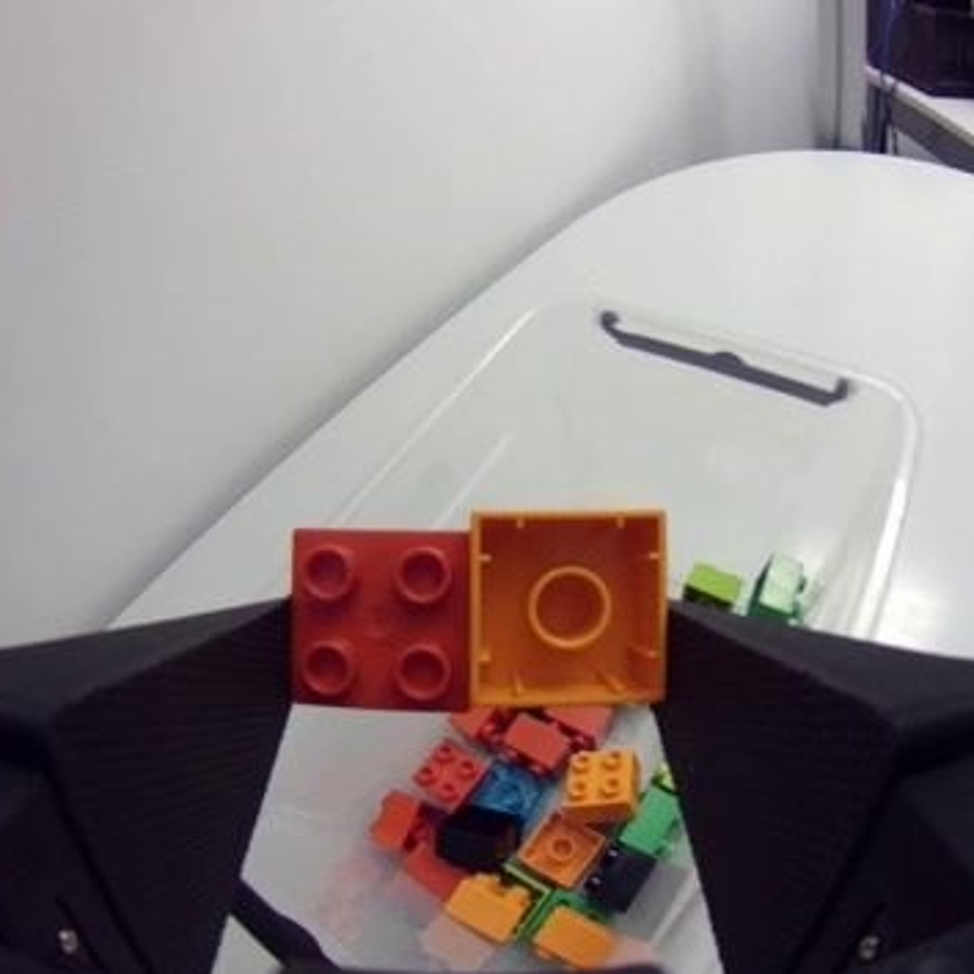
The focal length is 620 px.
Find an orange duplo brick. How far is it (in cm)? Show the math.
Pixel: (565, 565)
Edge pixels: (471, 608), (664, 608)
Size in the image = 664 - 471 = 193 px
Physical size ~ 3.2 cm
Distance = focal length * physical size / size in the image = 620 * 3.2 / 193 = 10.3 cm
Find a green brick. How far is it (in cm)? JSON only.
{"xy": [705, 587], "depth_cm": 32.3}
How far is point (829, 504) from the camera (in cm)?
26.3
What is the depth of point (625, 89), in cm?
68.5
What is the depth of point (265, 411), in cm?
51.2
